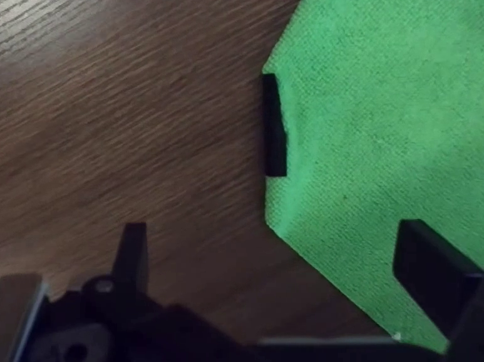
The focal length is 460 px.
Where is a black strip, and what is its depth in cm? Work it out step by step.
Location: (275, 139)
Opposite edges: (273, 73), (276, 176)
Size in pixels = √((276 - 273)² + (176 - 73)²) = 103 px
True size ≈ 5.2 cm
Distance = focal length · true size / size in pixels = 460 · 5.2 / 103 = 23.2 cm
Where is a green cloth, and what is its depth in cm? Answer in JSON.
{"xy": [431, 63], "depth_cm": 22.9}
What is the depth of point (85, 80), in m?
0.228
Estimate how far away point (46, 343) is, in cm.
10.1
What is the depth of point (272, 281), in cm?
26.3
